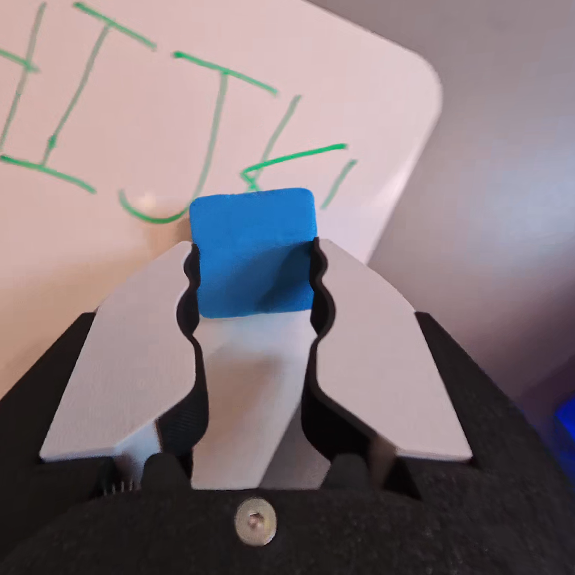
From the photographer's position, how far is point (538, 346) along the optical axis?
17.7 cm

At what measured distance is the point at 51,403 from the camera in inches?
2.64

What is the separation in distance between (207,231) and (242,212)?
0.016 metres

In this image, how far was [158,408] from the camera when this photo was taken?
6.8 cm

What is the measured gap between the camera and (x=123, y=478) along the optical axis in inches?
2.51

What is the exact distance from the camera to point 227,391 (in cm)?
16.5

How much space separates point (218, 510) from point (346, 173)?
14.5 centimetres

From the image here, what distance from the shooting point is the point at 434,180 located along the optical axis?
0.555ft

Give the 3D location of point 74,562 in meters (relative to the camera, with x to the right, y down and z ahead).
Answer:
(-0.027, 0.035, 0.045)

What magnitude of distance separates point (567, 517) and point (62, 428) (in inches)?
3.25

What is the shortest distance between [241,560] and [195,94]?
169 millimetres

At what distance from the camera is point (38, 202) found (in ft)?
0.502

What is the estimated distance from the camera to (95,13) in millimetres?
151

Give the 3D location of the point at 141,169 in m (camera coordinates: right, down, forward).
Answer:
(-0.068, -0.055, 0.156)

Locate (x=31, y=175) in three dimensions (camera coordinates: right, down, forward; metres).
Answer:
(-0.118, -0.052, 0.152)

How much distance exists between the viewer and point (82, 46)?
0.496 feet
